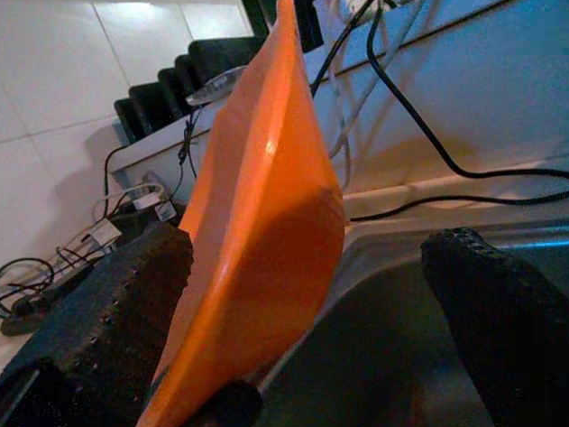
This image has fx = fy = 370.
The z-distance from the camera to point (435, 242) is 3.8 inches.
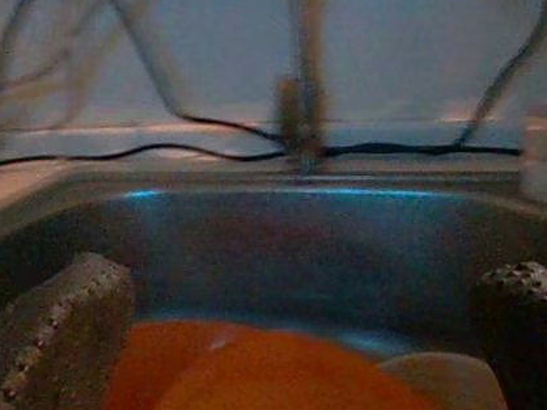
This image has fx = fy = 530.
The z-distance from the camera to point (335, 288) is 19.8 inches.
